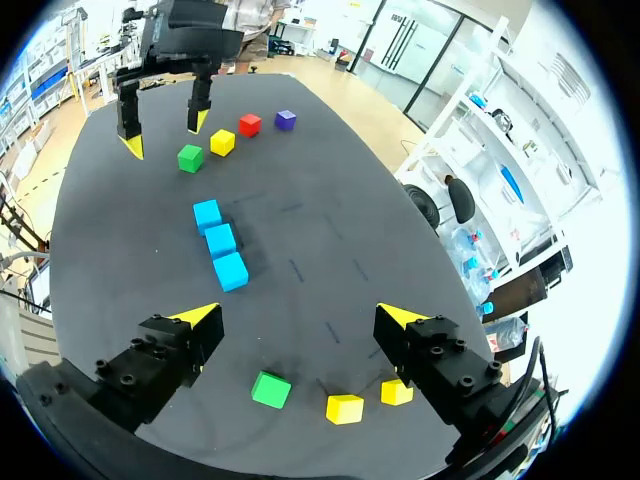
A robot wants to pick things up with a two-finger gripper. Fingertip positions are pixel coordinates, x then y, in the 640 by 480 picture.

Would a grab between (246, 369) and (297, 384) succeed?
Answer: Yes

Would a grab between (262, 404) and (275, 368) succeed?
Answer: Yes

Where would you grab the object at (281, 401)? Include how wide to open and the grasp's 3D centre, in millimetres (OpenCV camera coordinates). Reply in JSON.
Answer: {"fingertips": [[245, 378], [291, 394]], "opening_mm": 53, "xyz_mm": [-40, 162, 177]}

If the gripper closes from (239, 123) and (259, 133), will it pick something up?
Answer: Yes

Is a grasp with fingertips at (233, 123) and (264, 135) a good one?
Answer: Yes

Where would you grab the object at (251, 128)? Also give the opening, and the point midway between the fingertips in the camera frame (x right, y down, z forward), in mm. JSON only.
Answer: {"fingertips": [[236, 123], [262, 134]], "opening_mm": 62, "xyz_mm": [-109, -200, 359]}

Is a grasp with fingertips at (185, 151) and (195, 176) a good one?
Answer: Yes

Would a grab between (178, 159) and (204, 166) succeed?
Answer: Yes

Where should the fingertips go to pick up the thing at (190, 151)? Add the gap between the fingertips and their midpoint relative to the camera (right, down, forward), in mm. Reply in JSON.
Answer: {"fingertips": [[176, 166], [207, 160]], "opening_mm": 52, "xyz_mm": [-180, -110, 284]}

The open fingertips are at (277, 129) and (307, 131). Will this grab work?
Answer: No

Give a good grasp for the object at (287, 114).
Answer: [[269, 122], [299, 125]]

